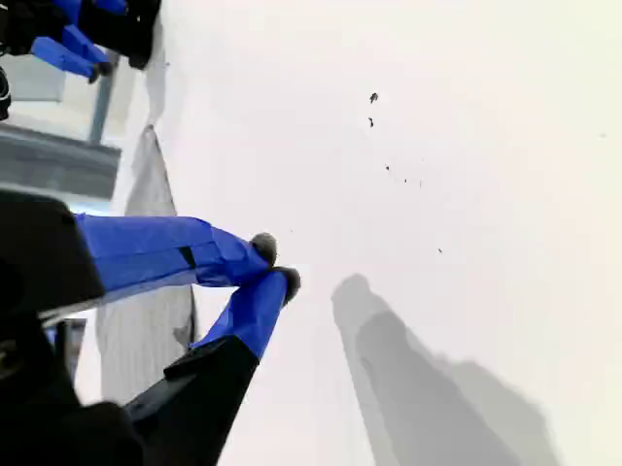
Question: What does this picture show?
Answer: It shows a blue-fingered gripper with its tips close together above a mostly bare white surface.

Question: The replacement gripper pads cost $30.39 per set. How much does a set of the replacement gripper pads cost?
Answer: A set costs $30.39.

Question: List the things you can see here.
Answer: Blue and black grippers, white surface, dark specks, grey fabric, shadow.

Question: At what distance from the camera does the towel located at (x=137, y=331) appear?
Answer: 39.6 cm.

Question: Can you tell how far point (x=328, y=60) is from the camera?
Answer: 17.5 cm.

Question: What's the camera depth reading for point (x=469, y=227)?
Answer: 11.2 cm.

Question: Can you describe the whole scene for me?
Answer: A gripper with blue fingers and dark tips reaches in from the left over a plain white surface. The surface has a few small dark specks and a grey shadow on it. Grey fabric lies along the left side, and part of another blue and black gripper shows in the top left corner.

